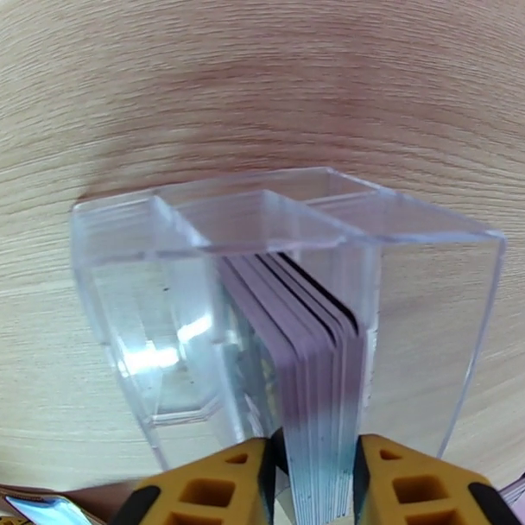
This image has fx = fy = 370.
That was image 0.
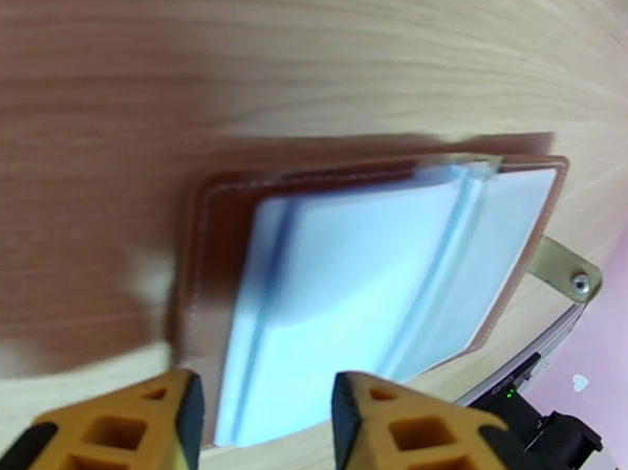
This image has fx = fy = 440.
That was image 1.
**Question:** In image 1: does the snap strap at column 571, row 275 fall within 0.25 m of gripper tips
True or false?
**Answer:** true

